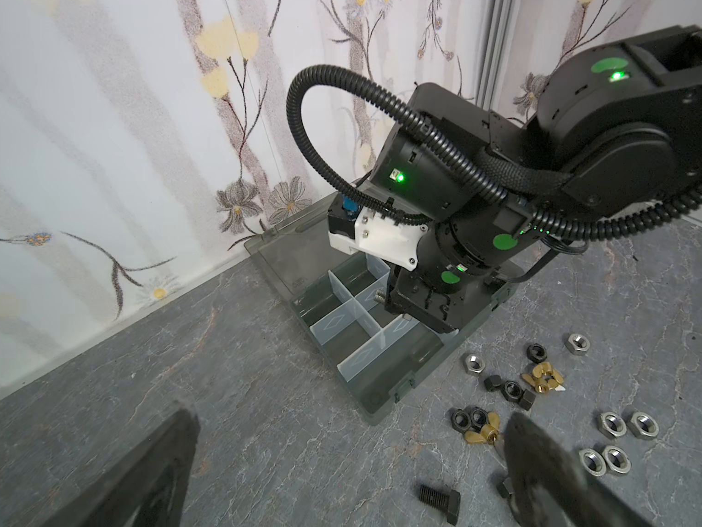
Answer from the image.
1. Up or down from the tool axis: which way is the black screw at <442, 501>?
The gripper should go down.
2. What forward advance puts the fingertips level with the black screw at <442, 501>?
It's 11.2 centimeters.
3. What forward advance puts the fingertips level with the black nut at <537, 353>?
It's 25.0 centimeters.
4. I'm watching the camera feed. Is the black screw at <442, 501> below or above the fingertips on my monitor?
In the 2D image, the black screw at <442, 501> is below the fingertips.
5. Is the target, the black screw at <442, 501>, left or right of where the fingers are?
I'm going with right.
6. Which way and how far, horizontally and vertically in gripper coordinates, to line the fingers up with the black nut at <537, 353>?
It's 25.9 centimeters right and 22.1 centimeters down in the gripper's frame.
